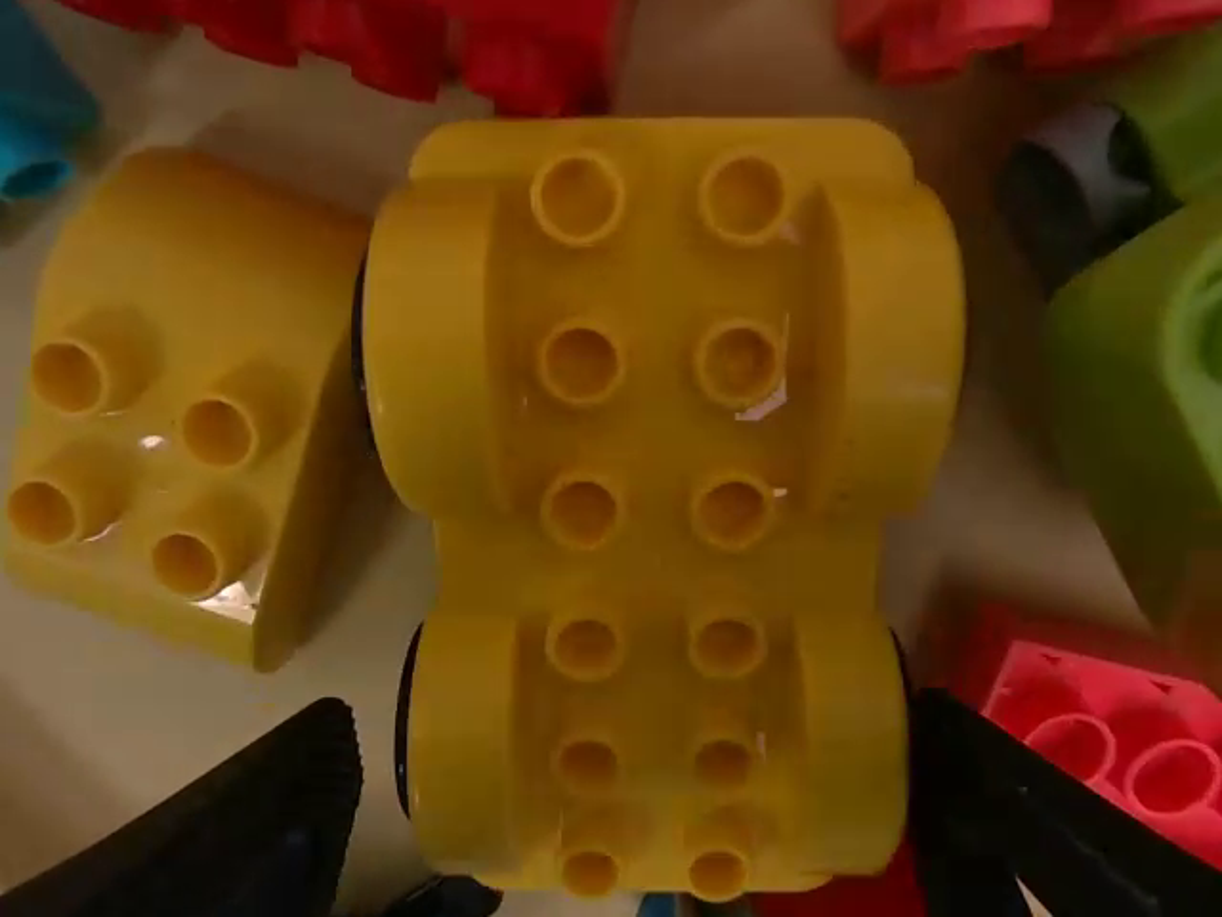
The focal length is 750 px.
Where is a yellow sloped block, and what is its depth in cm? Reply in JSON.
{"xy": [163, 409], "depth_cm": 8.2}
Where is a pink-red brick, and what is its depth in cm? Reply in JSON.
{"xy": [1117, 734], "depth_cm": 10.3}
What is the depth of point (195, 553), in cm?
8.6
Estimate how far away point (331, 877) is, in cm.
8.7
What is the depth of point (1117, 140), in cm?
7.6
